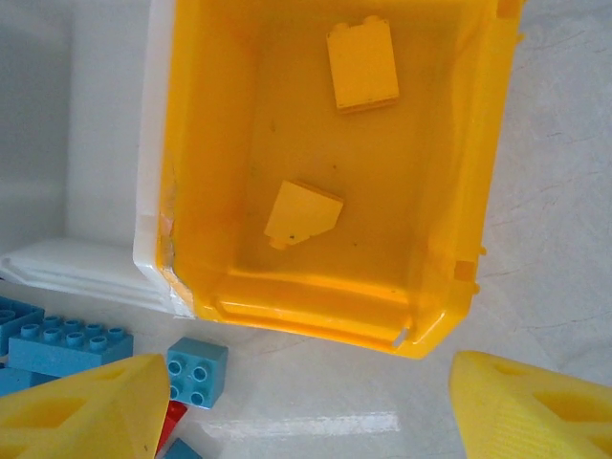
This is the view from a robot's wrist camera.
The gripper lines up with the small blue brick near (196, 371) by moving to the left.
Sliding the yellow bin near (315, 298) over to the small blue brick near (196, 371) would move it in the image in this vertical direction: down.
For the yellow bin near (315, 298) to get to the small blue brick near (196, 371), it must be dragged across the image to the left.
